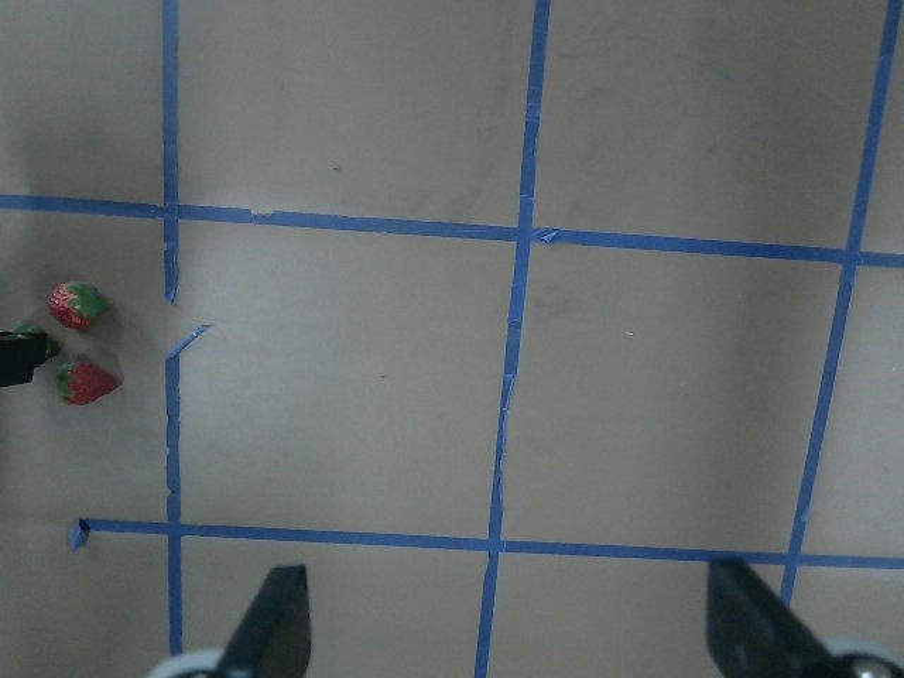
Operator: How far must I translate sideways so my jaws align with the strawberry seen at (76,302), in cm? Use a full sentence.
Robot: Compared with the fingertips, the strawberry seen at (76,302) sits off to the side by 26.2 cm left.
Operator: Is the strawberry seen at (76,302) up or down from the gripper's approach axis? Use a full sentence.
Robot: In the gripper frame, pointing straight at the strawberry seen at (76,302) requires the gripper to move up.
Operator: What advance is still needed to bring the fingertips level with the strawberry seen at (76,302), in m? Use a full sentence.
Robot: The along-axis distance from the fingertips to the strawberry seen at (76,302) works out to 0.273 m.
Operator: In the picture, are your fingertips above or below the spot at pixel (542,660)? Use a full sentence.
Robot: The fingertips appear above the spot at pixel (542,660) in the picture.
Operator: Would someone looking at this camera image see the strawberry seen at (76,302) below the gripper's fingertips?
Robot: No.
